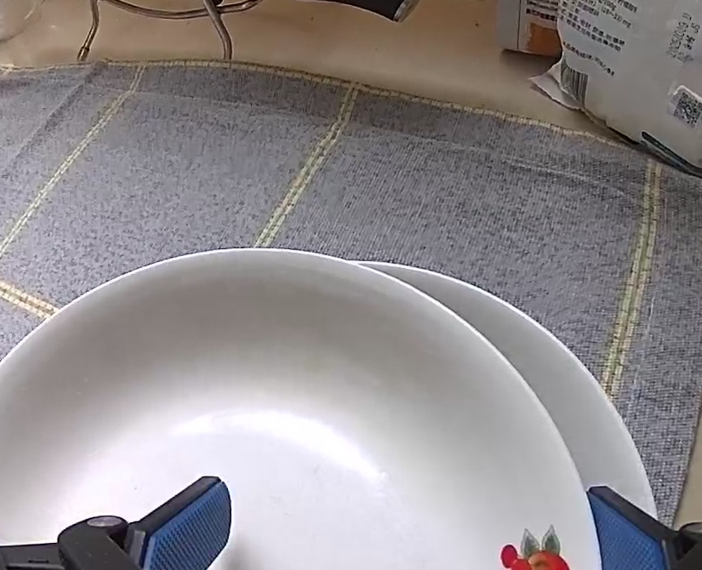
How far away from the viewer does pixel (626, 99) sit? 23.3 cm
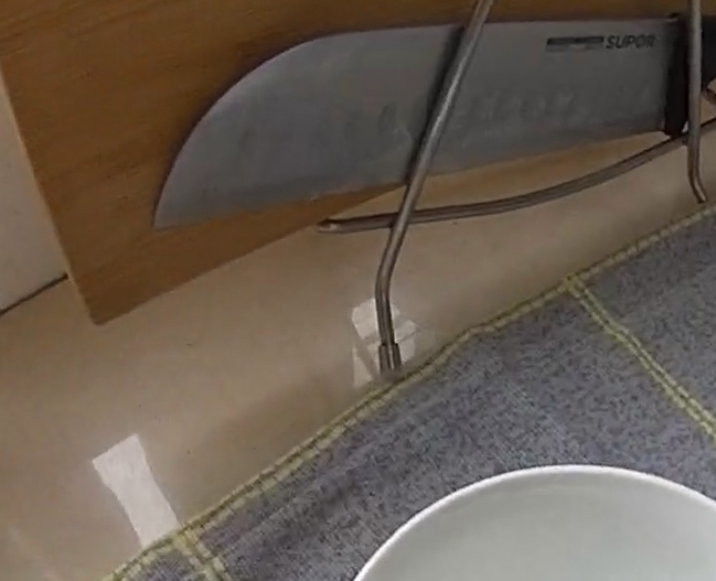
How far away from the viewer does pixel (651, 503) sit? 15.6 cm
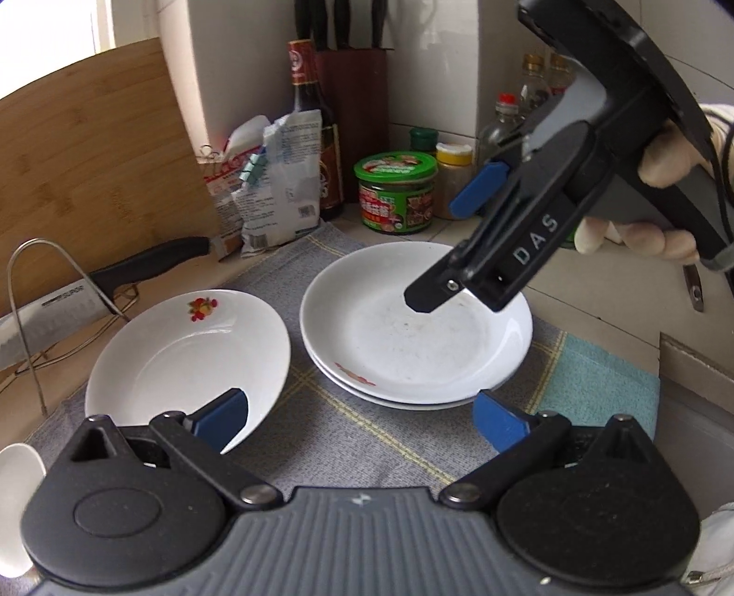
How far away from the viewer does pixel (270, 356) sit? 25.5 cm
